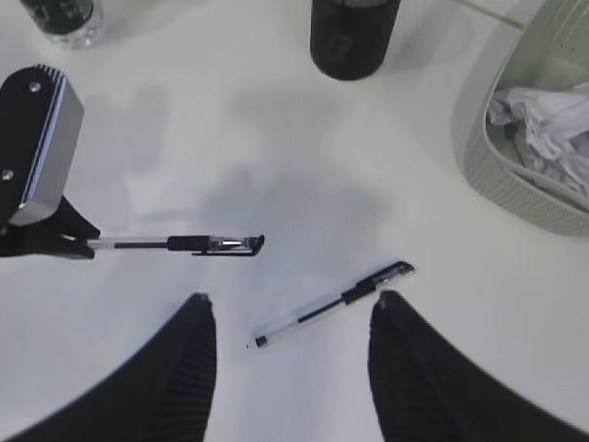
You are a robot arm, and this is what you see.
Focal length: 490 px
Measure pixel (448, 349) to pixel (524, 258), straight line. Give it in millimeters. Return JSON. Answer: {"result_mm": 392}
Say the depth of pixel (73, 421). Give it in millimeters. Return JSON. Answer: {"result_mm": 69}
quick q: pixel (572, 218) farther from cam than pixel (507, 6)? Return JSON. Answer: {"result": false}
